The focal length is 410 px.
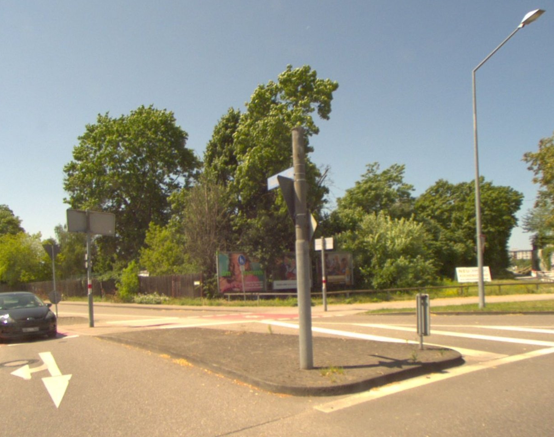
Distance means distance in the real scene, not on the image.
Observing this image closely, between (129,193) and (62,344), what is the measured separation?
35.5m

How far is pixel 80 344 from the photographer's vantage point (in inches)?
416

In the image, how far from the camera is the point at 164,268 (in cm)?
3026

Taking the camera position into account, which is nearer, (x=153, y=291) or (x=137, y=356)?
(x=137, y=356)

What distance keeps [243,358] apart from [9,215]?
205 feet

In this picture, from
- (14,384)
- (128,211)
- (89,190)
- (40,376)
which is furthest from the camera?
(128,211)

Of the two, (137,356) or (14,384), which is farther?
(137,356)

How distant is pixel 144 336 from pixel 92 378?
4042 millimetres

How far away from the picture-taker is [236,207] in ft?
100

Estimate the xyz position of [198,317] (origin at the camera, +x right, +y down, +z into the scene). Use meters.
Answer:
(-3.96, 4.54, 18.32)

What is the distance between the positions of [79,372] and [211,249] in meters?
20.1

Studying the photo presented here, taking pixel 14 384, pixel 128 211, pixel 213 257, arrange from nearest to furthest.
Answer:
pixel 14 384 → pixel 213 257 → pixel 128 211

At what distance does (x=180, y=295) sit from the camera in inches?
1075

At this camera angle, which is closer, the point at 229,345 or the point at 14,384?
the point at 14,384

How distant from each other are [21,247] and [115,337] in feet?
147

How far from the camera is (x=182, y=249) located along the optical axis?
102ft

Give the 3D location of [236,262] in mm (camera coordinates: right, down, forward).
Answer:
(-3201, 2936, 26946)

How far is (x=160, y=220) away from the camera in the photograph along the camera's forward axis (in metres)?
49.9

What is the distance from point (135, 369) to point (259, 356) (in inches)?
95.6

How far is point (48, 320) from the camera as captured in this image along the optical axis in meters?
11.4

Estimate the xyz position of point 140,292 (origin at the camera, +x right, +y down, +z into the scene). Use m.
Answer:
(-11.08, 5.62, 30.25)

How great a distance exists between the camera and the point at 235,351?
832 cm

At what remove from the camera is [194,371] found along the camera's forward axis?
698cm
